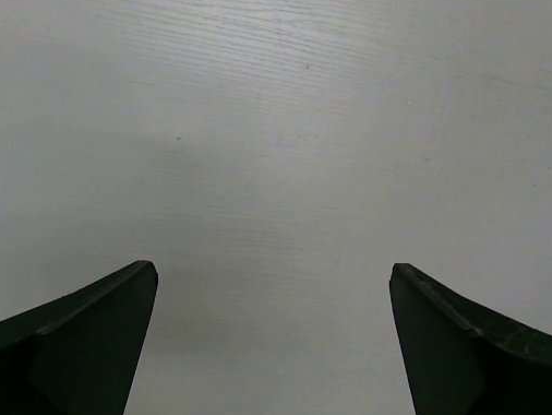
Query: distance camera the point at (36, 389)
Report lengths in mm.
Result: 82
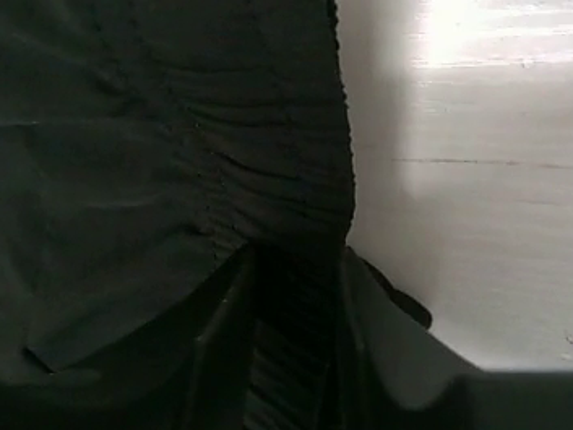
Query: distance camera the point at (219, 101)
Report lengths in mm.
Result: 135
